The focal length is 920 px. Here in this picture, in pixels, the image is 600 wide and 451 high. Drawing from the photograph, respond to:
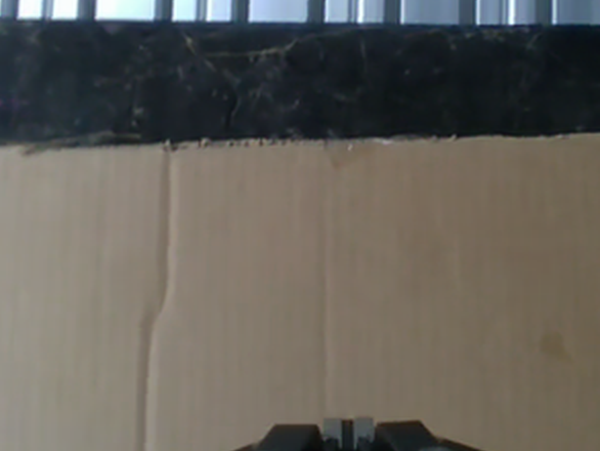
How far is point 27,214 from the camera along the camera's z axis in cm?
47.2

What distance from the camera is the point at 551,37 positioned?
1.542ft

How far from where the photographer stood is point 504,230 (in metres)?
0.46

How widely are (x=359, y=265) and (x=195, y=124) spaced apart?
0.11 m

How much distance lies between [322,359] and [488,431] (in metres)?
0.09

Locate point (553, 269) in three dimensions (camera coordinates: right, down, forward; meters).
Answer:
(0.126, 0.022, 0.453)

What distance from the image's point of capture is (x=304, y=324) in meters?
0.46

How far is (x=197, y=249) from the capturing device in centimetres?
46.5

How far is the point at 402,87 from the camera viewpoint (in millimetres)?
472

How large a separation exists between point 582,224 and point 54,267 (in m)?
0.26

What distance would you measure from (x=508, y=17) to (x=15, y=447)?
12.83 inches

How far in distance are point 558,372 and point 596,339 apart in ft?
0.08

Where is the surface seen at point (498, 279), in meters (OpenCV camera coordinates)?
(0.098, 0.027, 0.455)

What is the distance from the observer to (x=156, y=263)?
466 mm

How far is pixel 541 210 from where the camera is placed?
45.7cm

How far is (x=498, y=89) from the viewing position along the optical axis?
0.47m

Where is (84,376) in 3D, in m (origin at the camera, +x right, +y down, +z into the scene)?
(-0.104, 0.073, 0.463)

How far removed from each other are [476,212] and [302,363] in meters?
0.11
